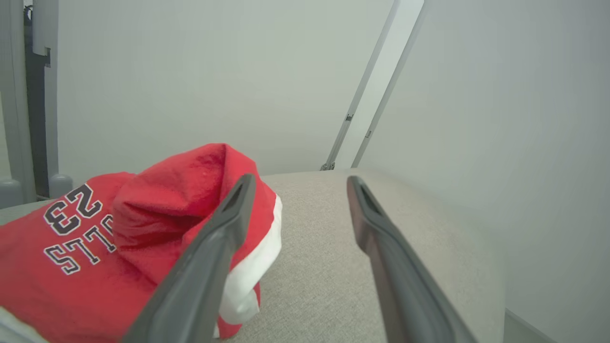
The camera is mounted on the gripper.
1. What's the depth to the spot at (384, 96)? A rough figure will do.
985 mm.
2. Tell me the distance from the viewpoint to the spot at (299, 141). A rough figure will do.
1041 mm.
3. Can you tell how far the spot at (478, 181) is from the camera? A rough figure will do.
738 mm.
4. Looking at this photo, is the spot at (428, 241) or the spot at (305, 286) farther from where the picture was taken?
The spot at (428, 241).
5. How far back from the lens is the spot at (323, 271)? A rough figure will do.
307 mm.
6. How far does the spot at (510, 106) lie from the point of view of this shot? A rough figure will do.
672 mm.
